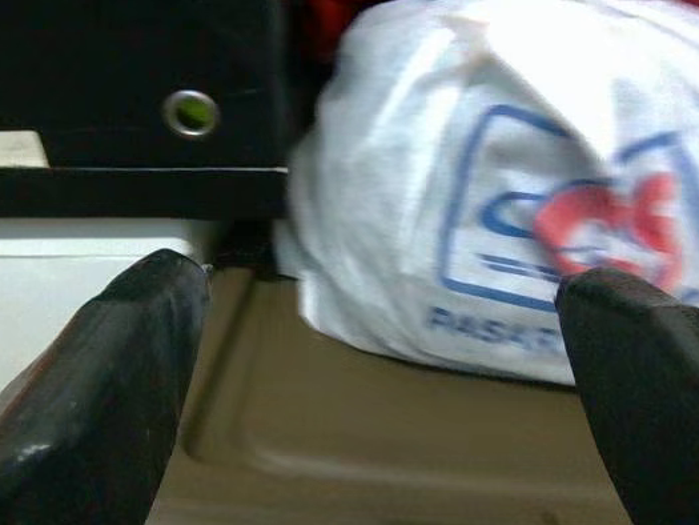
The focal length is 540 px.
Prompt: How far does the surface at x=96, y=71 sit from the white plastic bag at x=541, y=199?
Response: 221 mm

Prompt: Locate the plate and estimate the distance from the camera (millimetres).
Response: No plate in view, so I can't say.

